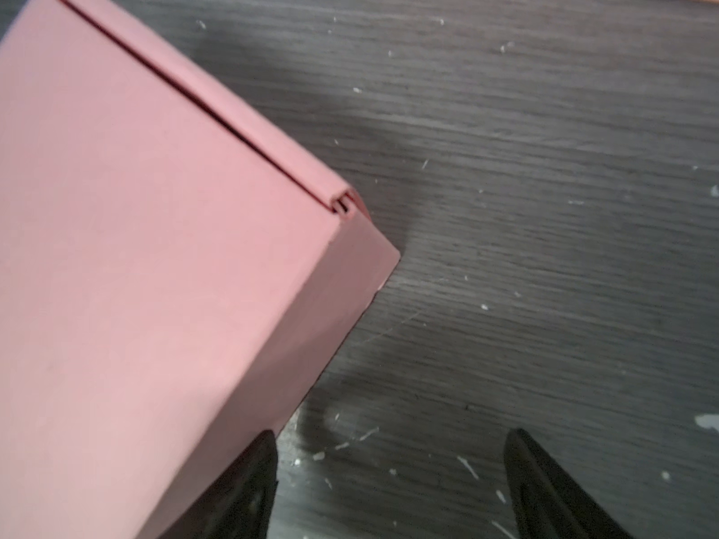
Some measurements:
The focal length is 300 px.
Must the end effector translate rightward to align with the pink box seen at x=189, y=262? Return JSON. Answer: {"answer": false}
Robot, how far forward along the tool axis is the pink box seen at x=189, y=262 from your fingertips (cm)? Return JSON. Answer: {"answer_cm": 0.5}
